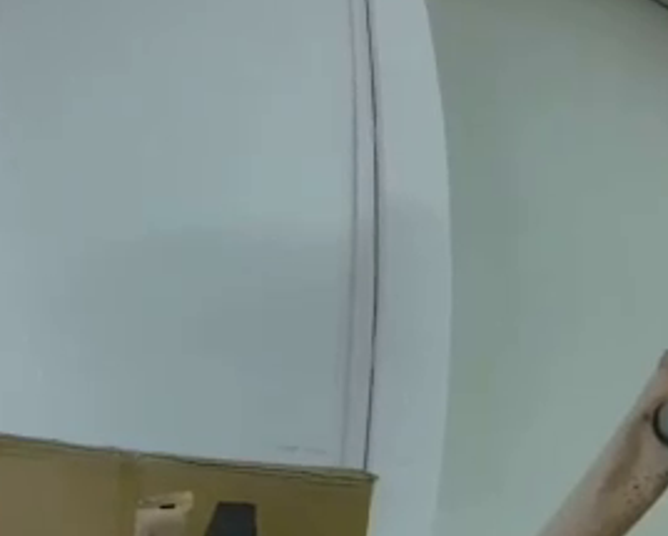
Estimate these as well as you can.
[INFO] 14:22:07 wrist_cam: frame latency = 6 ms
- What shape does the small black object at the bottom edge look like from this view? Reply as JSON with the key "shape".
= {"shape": "trapezoid"}
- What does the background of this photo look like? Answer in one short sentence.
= It shows a plain, pale panel like a door beside a greenish-grey wall.
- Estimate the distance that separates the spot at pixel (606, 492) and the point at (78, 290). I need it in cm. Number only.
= 63
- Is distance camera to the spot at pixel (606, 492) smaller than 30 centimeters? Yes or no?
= Yes.
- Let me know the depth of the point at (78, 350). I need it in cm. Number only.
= 46
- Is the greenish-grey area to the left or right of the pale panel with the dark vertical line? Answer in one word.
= Right
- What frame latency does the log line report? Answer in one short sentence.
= The reported frame latency is 6 ms.
